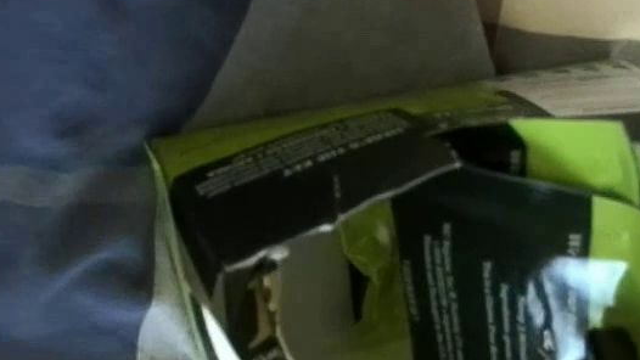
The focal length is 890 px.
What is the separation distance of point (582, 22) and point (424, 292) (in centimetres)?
11.0

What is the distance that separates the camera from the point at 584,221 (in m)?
0.152

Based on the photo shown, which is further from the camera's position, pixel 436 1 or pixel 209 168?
pixel 436 1

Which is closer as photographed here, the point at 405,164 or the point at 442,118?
the point at 405,164

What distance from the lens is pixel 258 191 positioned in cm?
17.5

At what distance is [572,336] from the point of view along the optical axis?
0.161m

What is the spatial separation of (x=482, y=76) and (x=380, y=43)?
0.119 feet

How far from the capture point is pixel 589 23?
255 millimetres

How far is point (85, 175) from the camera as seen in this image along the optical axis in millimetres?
204

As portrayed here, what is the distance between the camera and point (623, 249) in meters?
0.148

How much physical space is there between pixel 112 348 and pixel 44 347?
0.016 metres

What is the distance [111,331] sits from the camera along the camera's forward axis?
0.755 feet

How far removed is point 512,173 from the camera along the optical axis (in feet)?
0.544

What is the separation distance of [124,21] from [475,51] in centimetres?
8.7

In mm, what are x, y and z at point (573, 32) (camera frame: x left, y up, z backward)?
(-73, 43, -254)

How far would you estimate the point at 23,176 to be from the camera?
20.0 centimetres

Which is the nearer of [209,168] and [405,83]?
[209,168]

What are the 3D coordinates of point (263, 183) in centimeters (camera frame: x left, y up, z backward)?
(1.0, -0.1, -17.7)

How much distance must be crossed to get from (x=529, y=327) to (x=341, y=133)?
0.056 metres

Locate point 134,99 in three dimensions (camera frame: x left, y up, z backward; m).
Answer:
(0.037, 0.016, -0.198)

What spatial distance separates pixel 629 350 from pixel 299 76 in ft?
0.329

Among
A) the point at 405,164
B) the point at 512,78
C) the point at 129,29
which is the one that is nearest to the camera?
the point at 405,164

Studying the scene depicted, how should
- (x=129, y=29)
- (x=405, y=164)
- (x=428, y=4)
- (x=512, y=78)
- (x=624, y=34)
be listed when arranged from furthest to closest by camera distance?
(x=624, y=34) → (x=512, y=78) → (x=428, y=4) → (x=129, y=29) → (x=405, y=164)
